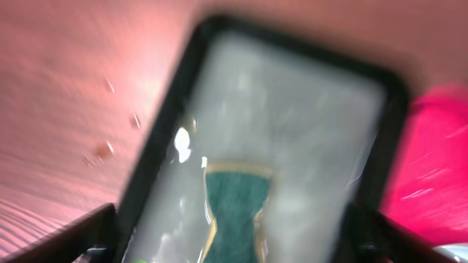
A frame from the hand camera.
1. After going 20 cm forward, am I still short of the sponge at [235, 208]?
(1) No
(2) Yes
1
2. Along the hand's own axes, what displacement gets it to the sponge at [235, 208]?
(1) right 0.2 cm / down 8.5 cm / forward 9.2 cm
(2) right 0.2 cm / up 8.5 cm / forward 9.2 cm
1
